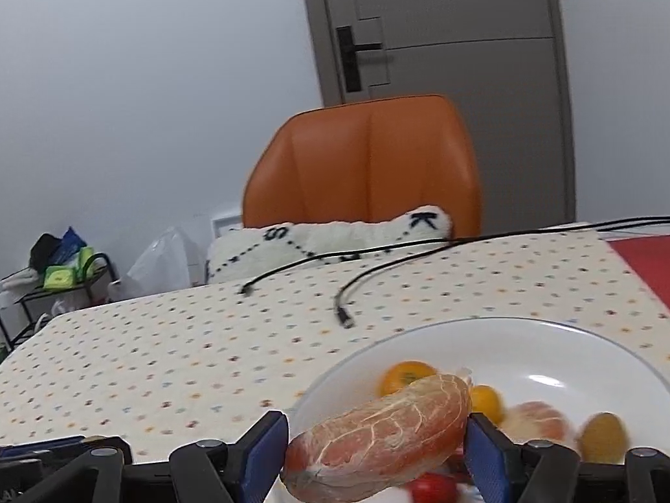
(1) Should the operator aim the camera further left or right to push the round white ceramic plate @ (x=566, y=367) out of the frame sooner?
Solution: Left.
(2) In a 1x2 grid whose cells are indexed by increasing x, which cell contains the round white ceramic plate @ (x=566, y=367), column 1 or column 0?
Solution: Column 1.
